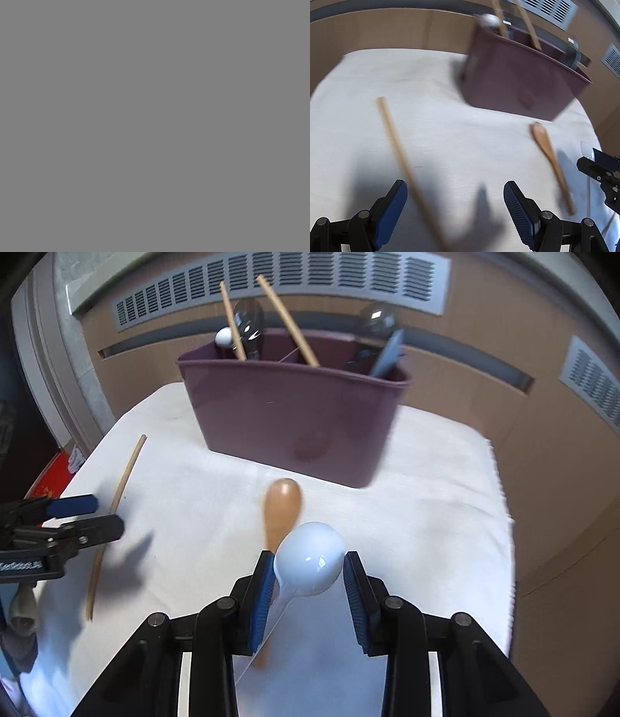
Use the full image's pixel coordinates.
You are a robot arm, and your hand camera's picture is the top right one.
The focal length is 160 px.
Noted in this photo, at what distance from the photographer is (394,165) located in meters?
0.14

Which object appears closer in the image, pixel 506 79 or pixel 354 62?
pixel 506 79

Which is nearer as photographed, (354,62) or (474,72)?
(474,72)

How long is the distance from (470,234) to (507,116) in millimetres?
163

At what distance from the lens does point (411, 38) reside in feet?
0.89

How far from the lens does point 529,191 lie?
0.16 metres

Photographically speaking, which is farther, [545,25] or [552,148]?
[545,25]

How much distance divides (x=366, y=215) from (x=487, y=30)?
17.8 cm

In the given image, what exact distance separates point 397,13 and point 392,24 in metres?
0.02

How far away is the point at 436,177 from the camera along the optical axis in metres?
0.15

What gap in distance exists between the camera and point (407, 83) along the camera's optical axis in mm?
212

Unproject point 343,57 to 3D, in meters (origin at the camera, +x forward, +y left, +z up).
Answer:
(0.232, 0.242, 0.147)

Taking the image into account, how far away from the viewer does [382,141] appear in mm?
151

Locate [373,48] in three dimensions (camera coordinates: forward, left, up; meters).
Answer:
(0.265, 0.188, 0.167)

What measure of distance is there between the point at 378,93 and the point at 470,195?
6.75 inches

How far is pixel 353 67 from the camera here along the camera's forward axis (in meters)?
0.21

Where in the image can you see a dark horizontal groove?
(356,3)

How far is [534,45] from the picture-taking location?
0.664 ft
